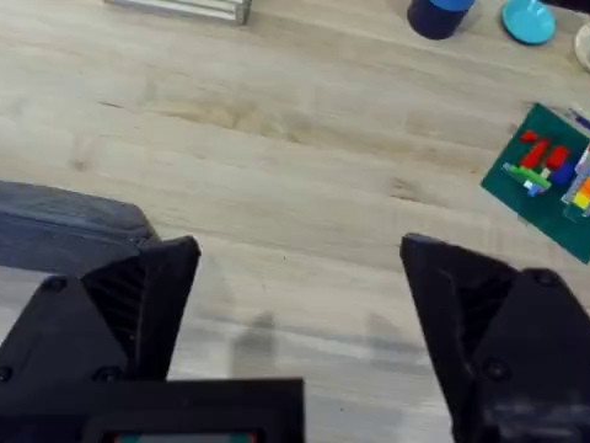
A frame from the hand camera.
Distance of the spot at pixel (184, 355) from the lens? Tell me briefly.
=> Somewhere near 18.5 in.
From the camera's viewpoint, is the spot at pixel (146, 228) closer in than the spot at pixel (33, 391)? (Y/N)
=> N
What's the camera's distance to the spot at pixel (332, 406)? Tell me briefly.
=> Around 18.6 in.
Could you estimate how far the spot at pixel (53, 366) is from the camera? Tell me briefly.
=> The depth is 4.3 in.
